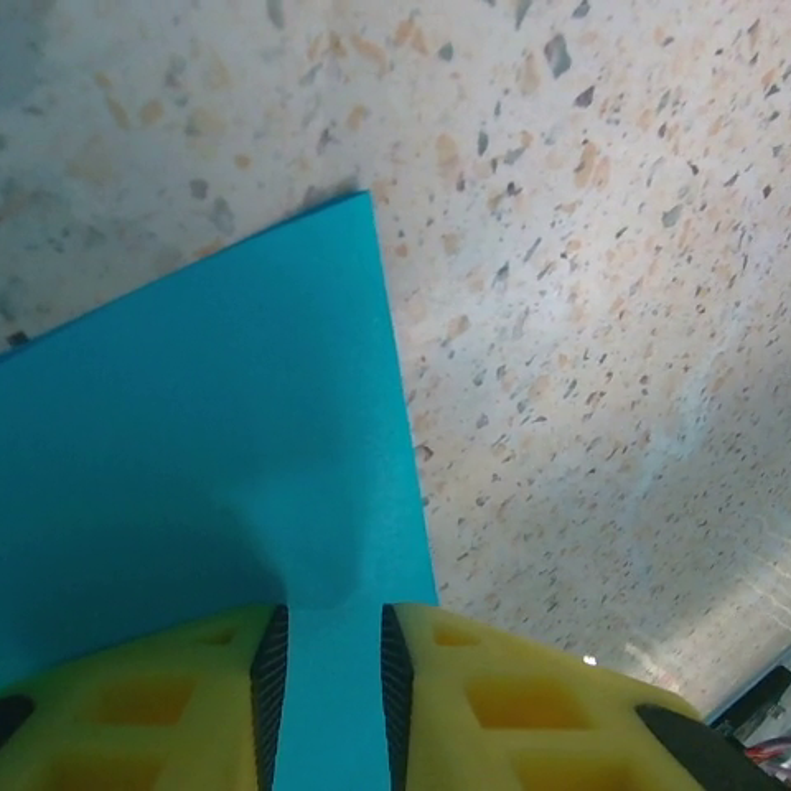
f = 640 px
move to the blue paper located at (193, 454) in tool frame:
0.015m to the left, then 0.036m up, then 0.010m back.
